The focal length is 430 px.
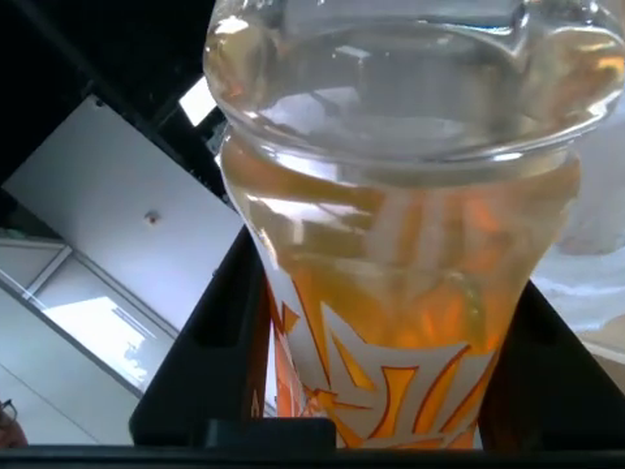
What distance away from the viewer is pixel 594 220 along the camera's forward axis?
0.533 m

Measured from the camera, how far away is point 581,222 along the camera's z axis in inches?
21.67

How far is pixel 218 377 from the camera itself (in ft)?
0.239

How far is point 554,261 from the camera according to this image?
0.467 m

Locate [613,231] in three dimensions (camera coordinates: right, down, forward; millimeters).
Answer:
(359, -4, 485)

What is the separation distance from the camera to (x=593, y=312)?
39.2cm

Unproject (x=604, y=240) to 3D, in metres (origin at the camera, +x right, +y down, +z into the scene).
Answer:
(0.350, 0.007, 0.489)

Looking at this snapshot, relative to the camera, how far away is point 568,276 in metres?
0.437

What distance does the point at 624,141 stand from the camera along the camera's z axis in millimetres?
526

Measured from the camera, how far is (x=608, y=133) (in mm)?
525

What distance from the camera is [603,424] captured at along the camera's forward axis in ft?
0.209

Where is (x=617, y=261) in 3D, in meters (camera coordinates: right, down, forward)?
(0.303, 0.026, 0.403)
